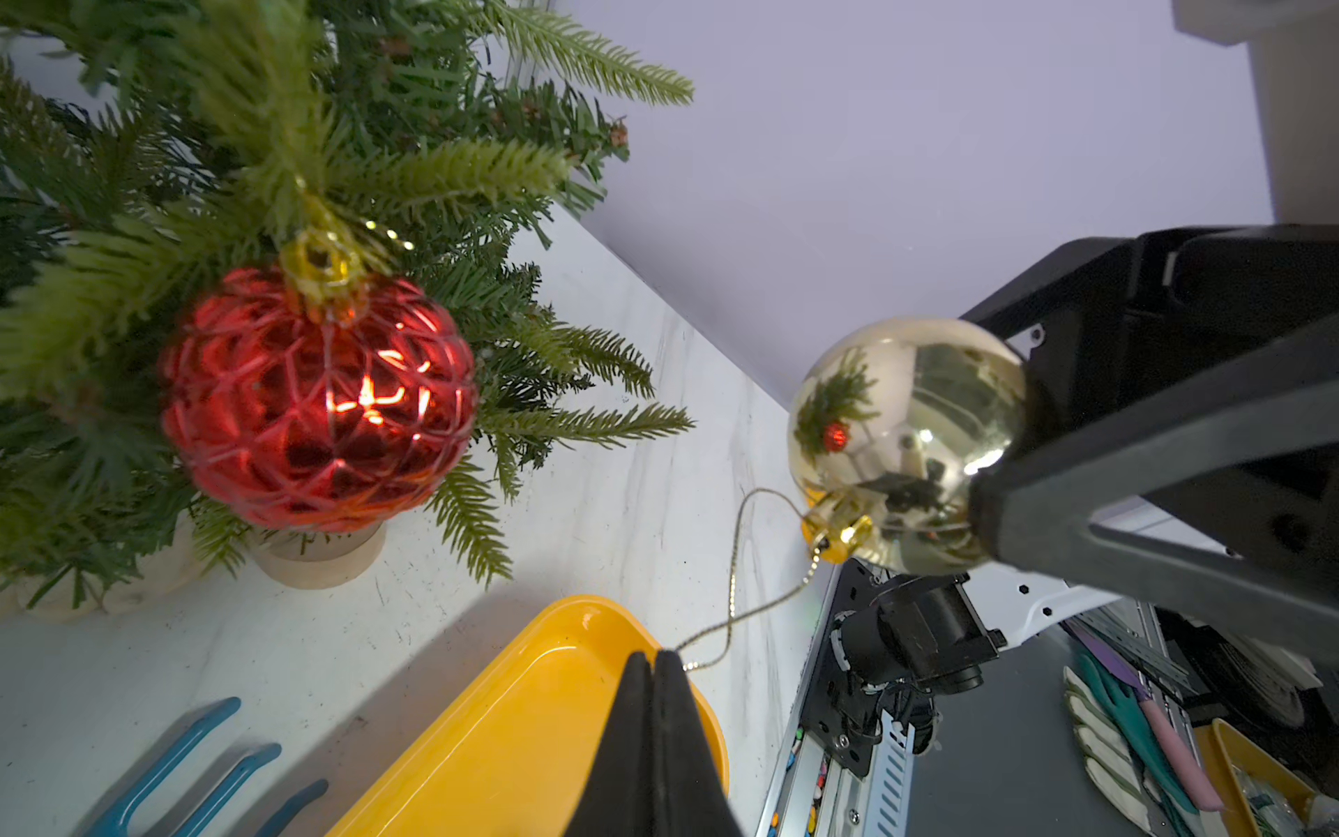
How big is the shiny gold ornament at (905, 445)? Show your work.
Actual span ≈ 5.5 cm
Endpoints: (901, 571), (910, 320)
Span in the image = sqrt((910 - 901)^2 + (571 - 320)^2) = 251 px
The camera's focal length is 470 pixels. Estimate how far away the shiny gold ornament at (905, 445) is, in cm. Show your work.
Depth = focal length * actual span / span in the image = 470 * 5.5 / 251 = 10.3 cm
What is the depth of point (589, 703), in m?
0.352
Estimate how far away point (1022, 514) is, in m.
0.091
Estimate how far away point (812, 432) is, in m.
0.113
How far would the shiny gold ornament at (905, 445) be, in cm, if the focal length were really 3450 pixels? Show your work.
Depth = focal length * actual span / span in the image = 3450 * 5.5 / 251 = 75.6 cm
